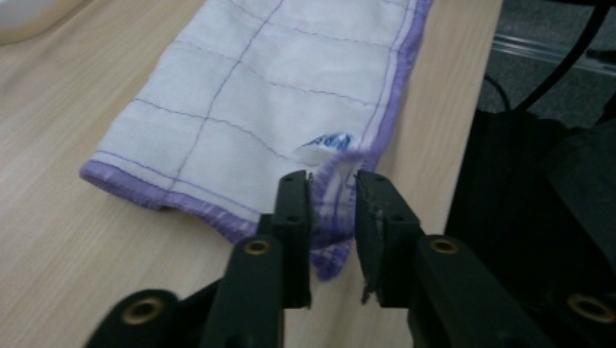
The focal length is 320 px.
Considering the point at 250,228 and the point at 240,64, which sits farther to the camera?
the point at 240,64

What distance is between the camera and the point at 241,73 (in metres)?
0.175

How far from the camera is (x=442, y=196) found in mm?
145

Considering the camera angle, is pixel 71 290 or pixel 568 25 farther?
pixel 568 25

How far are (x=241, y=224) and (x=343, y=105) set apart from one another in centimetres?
8.0

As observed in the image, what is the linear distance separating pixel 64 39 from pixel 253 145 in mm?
166

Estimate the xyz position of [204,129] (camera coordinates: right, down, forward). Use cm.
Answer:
(-5.1, -2.2, 15.5)

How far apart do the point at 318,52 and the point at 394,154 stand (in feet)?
0.255

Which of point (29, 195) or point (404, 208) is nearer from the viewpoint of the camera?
point (404, 208)

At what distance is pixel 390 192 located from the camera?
0.089m

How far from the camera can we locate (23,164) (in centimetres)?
16.1

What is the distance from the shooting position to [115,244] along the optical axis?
0.139 meters

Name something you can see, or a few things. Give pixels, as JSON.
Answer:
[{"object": "small blue-printed label", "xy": [326, 142]}]

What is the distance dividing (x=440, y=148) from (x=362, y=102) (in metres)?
0.046

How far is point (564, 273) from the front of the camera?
0.204 metres

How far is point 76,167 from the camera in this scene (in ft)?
0.522

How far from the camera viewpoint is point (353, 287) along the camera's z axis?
124 mm

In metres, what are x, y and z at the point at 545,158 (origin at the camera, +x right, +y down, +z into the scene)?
(0.186, -0.012, 0.245)
